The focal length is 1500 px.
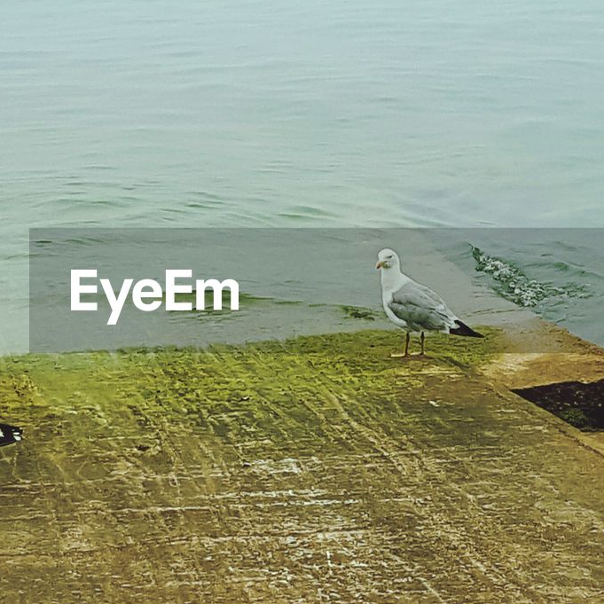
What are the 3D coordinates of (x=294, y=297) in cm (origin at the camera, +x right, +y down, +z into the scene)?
(-5, -3, 990)

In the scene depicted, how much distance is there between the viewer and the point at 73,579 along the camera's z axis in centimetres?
477

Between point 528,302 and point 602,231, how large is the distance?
8.47 feet

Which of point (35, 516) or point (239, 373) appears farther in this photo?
point (239, 373)

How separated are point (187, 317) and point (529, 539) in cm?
399

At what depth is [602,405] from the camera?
24.1ft

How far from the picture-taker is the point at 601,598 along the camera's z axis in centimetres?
474

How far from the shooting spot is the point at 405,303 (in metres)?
7.35

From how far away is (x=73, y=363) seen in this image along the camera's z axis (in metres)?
7.32

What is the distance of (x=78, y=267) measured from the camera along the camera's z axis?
11.3m

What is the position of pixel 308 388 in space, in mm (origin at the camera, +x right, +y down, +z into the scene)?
(28, 393, 6865)

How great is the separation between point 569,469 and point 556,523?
54 centimetres

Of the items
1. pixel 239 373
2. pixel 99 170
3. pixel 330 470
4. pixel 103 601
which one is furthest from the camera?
pixel 99 170

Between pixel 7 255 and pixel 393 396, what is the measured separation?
227 inches

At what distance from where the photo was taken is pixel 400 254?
1143 cm

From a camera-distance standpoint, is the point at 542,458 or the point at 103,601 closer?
the point at 103,601

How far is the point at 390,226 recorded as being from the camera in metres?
12.9

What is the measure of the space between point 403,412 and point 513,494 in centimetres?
98

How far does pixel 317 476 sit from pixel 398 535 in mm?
613

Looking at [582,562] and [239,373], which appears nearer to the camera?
[582,562]

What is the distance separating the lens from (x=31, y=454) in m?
5.93

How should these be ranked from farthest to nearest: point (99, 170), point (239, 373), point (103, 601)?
point (99, 170) → point (239, 373) → point (103, 601)

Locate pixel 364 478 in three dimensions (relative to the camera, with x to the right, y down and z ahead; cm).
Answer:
(24, 66, 568)
